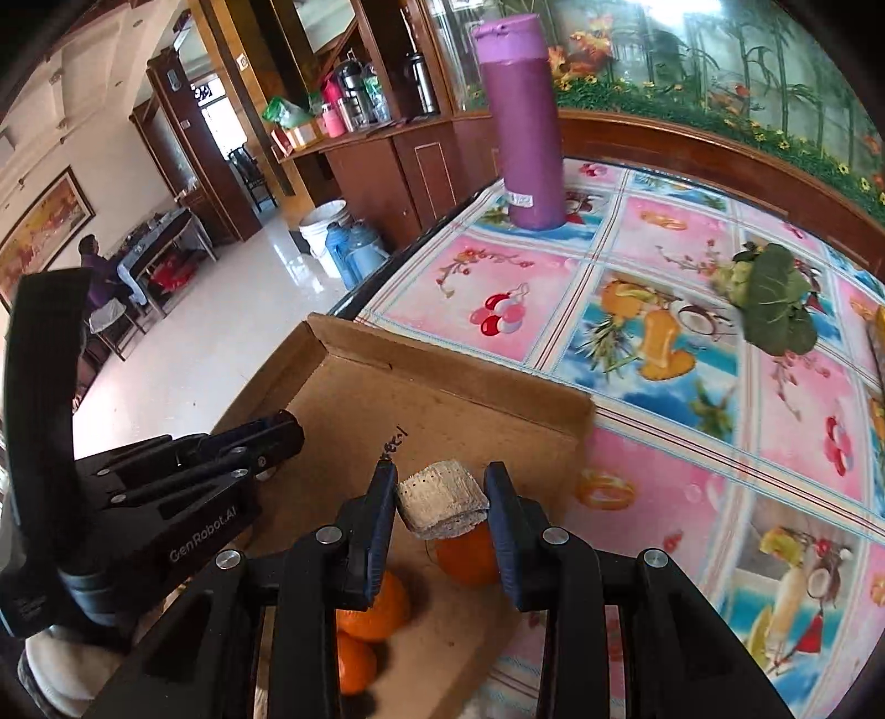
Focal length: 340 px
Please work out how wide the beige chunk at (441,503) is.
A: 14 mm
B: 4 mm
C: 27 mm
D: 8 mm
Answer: C: 27 mm
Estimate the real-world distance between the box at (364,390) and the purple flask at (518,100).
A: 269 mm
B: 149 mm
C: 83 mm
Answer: A: 269 mm
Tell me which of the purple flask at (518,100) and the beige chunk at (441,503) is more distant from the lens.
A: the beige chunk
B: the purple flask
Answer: B: the purple flask
